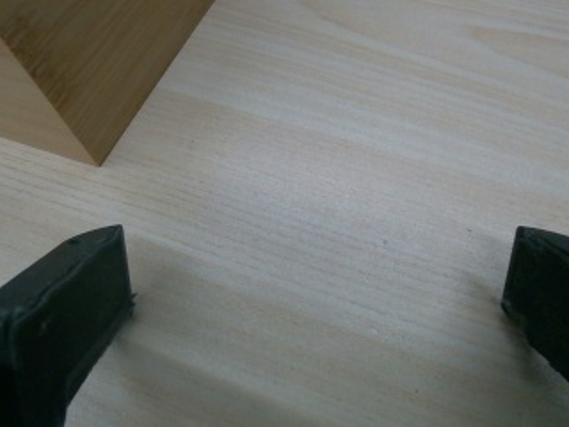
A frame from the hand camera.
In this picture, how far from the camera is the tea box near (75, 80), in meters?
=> 0.097
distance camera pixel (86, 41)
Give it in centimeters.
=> 9.7
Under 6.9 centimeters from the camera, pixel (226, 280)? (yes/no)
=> no
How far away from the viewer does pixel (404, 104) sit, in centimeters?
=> 12.9
